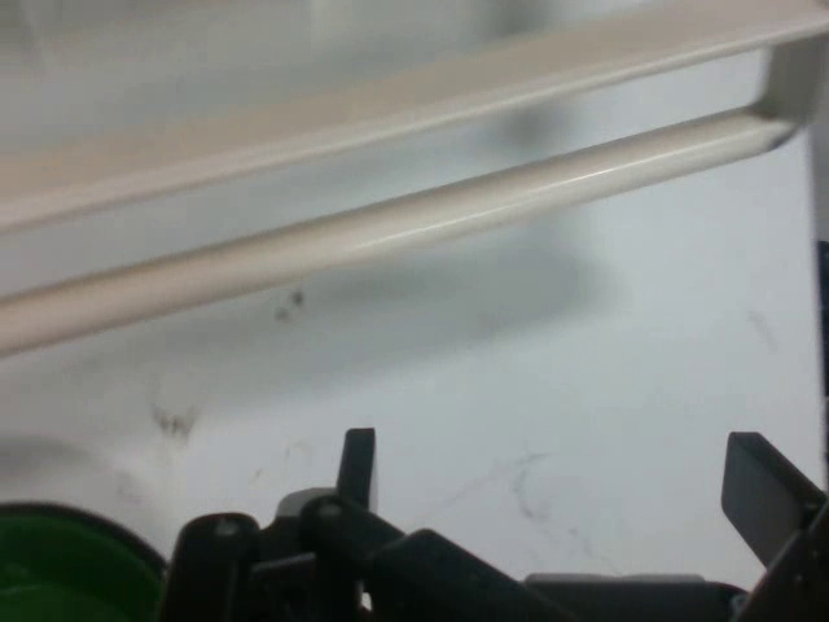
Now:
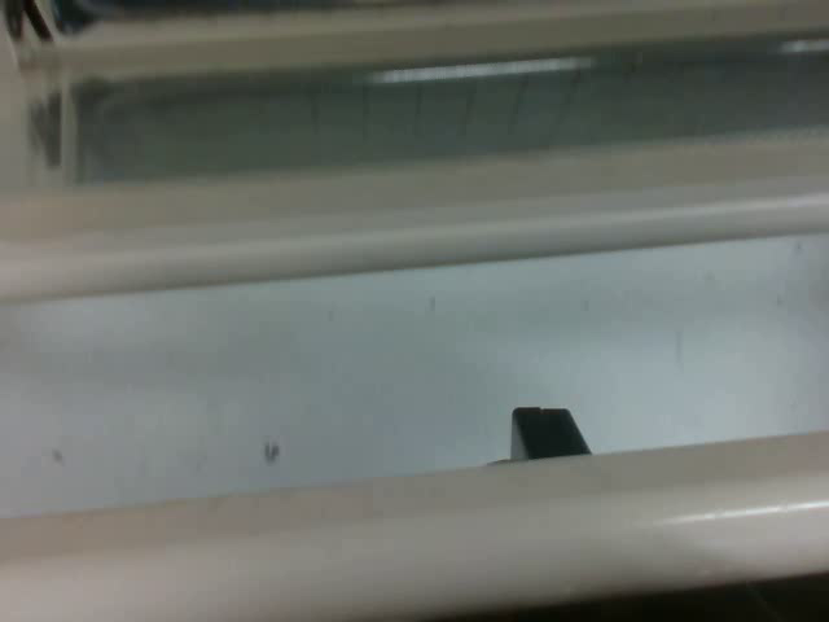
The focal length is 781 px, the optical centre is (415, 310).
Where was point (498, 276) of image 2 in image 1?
[224, 50]
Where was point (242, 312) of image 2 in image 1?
[29, 103]
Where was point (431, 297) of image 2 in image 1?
[175, 72]
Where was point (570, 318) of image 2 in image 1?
[281, 75]
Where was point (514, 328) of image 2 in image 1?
[241, 88]
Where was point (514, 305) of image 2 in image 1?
[239, 70]
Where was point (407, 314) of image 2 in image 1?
[158, 88]
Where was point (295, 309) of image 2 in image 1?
[70, 95]
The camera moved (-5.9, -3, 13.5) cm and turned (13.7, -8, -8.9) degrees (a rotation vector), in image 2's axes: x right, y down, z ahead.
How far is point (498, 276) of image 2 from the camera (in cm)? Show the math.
In image 1: (224, 50)
Lens distortion: small
With the camera's turn undone = (224, 50) rotated by (-13.7, 8, 8.9) degrees = (368, 232)
Parallax in x = 368 - 498 = -130 px
Pixels from centre = 368 - 415 = -47 px
Depth = (focal length · move right - pixels from centre · move ahead) / parallax = (781 · (-5.9) - (-47) · 13.5) / (-130) = (-4607.9 - (-634.5)) / (-130) = -3973.4 / (-130) = 30.6 cm
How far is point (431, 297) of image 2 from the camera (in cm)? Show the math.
In image 1: (175, 72)
Lens distortion: small
With the camera's turn undone = (175, 72) rotated by (-13.7, 8, 8.9) degrees = (321, 246)
Parallax in x = 321 - 431 = -110 px
Pixels from centre = 321 - 415 = -94 px
Depth = (focal length · move right - pixels from centre · move ahead) / parallax = (781 · (-5.9) - (-94) · 13.5) / (-110) = (-4607.9 - (-1269)) / (-110) = -3338.9 / (-110) = 30.4 cm
